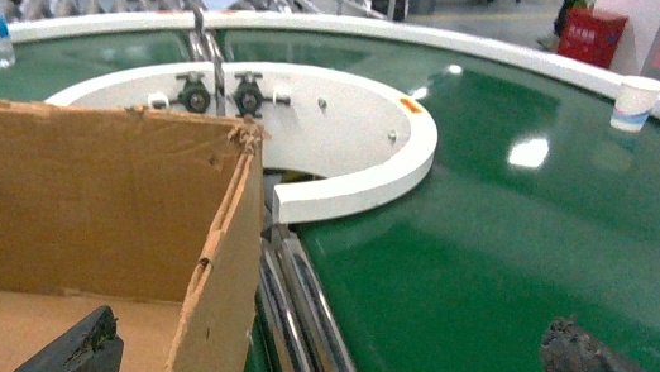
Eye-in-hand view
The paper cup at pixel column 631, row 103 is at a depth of 92 centimetres.
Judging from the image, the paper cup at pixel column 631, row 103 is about 11 centimetres long.
